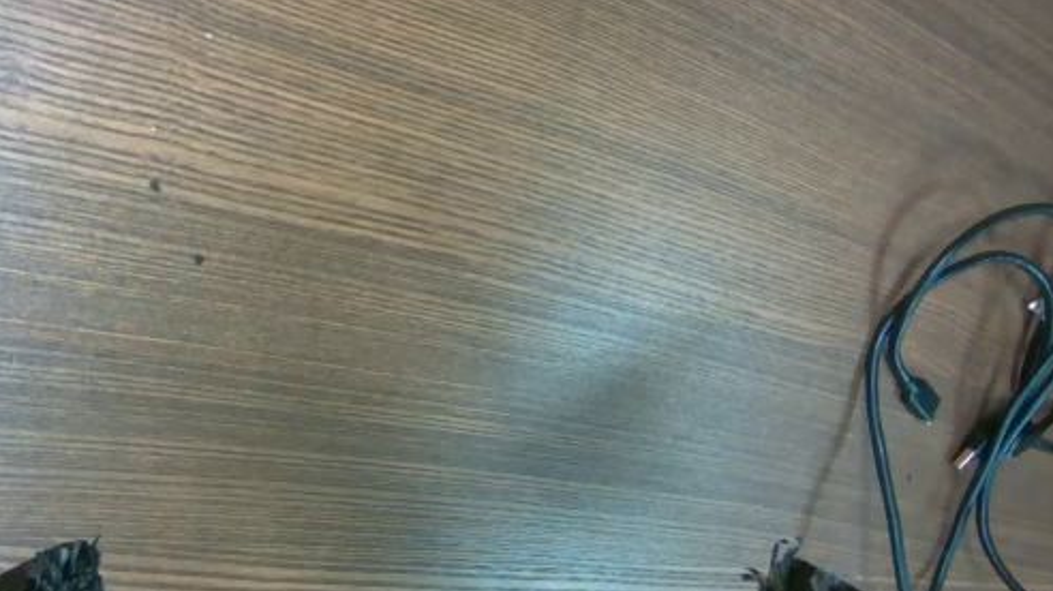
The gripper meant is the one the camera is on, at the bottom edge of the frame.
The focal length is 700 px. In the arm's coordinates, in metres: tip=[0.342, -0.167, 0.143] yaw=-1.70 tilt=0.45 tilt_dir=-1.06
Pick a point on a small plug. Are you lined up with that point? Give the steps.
Small plug: pixel (919, 395)
Where the gripper would land: (274, 357)
Gap right in the picture ~ 0.327 m
Gap up in the picture ~ -0.042 m
Picture right, in the arm's axes = (cos(yaw), sin(yaw)) = (cos(-1.70), sin(-1.70)) = (-0.129, -0.992)
Picture up, in the arm's axes = (-sin(yaw), cos(yaw)) = (0.992, -0.129)
Move = gap right * picture right + gap up * picture up = 0.327 * (-0.129, -0.992) + (-0.042) * (0.992, -0.129) = (-0.084, -0.319) m
Goal = tip + move = (0.342, -0.167) + (-0.084, -0.319) = (0.258, -0.486) m
Distance to move = sqrt((-0.084)**2 + (-0.319)**2) = 0.330 m
Lined up (within 0.02 m)? 0.330 >= 0.02, so no
